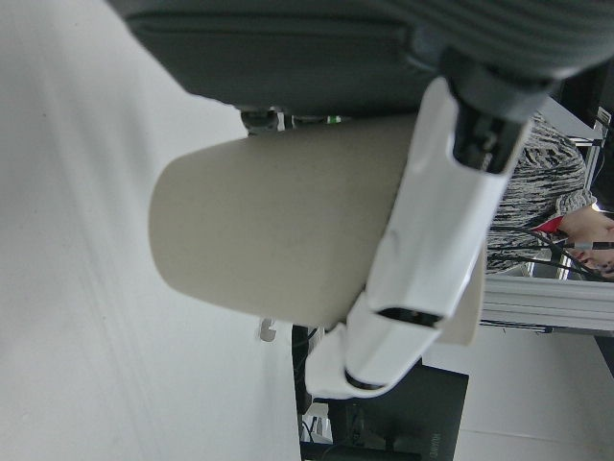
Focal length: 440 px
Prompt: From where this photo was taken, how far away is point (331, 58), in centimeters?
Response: 8.7cm.

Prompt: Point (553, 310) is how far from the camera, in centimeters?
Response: 63.6cm.

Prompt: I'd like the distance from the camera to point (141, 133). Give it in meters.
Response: 0.310m.

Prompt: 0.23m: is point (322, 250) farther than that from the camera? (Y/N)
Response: N.

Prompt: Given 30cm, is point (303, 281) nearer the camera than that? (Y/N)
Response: Y.

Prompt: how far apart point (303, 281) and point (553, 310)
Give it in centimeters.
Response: 63.3cm.

